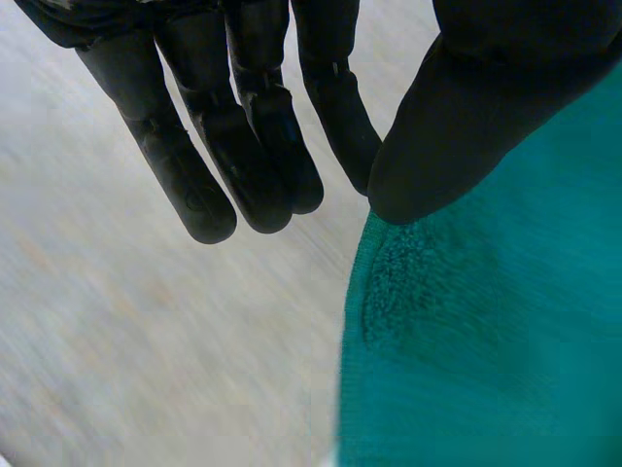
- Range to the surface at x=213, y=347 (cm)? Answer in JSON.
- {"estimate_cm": 62}
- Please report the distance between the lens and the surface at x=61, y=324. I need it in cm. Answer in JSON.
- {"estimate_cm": 60}
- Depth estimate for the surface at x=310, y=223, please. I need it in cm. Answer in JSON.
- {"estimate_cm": 67}
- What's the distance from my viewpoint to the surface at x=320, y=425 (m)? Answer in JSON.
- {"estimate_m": 0.63}
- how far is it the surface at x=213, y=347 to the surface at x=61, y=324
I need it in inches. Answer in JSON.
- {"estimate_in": 9}
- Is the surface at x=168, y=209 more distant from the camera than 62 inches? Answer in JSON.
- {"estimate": false}
